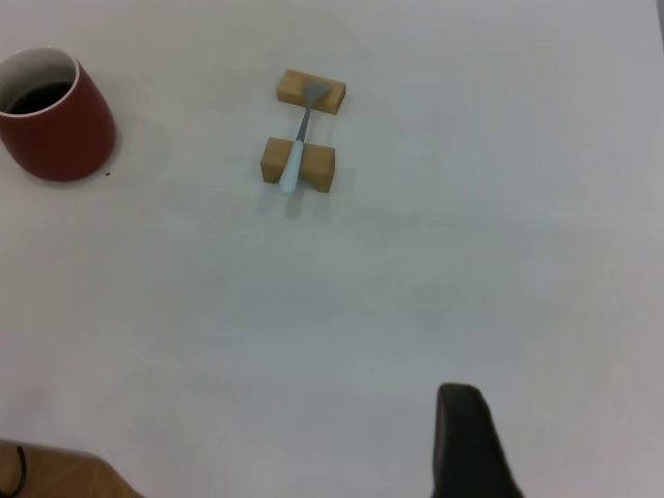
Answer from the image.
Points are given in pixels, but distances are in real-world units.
straight-line distance the spot at pixel <78, 463> to the spot at pixel <110, 113> = 315 millimetres
proximity winner the spot at pixel <78, 463> vs the spot at pixel <203, 35> = the spot at pixel <78, 463>
real distance the spot at pixel <550, 365> to the spot at pixel <203, 35> = 466 millimetres
3D dist the spot at pixel <634, 433> to the spot at pixel <176, 328> = 340 millimetres
the spot at pixel <176, 328> z distance from camera = 489 millimetres
the spot at pixel <550, 365> camera range = 470 millimetres
nearer item, the spot at pixel <110, 113> vs the spot at pixel <199, 413> = the spot at pixel <199, 413>
